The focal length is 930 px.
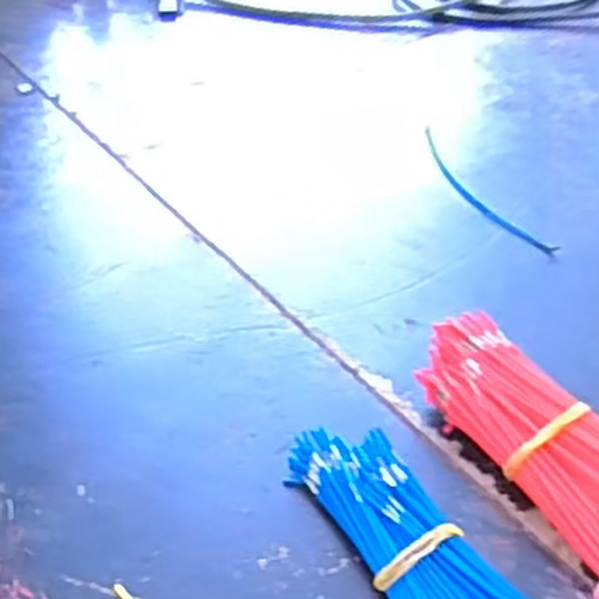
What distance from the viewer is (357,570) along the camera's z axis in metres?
0.455

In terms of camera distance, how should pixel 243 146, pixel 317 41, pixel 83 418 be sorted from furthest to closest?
pixel 317 41 → pixel 243 146 → pixel 83 418

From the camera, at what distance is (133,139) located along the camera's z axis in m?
0.757

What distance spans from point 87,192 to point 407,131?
0.839 feet

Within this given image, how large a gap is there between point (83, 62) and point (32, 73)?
4.6cm

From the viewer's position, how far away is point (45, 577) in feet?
1.491

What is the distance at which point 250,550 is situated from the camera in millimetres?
465

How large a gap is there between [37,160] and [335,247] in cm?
26.0

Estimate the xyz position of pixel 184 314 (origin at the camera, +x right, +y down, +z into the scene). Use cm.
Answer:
(-7.5, 1.1, 60.5)

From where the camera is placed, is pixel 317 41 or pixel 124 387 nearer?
pixel 124 387

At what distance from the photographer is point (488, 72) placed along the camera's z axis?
830 millimetres

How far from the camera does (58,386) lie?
563mm

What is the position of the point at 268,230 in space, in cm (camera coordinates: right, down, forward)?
(-2.3, -4.6, 67.0)

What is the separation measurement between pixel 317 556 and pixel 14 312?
28.3cm

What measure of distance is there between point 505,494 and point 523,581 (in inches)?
2.08

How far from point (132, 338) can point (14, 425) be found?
0.314 ft

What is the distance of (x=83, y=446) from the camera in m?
0.524

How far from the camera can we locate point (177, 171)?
2.380ft

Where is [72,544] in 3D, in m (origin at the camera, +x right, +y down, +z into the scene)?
(-0.120, 0.129, 0.471)

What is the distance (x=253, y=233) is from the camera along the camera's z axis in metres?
0.665

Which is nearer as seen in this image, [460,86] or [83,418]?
[83,418]

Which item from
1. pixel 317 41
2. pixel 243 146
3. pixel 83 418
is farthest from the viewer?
pixel 317 41
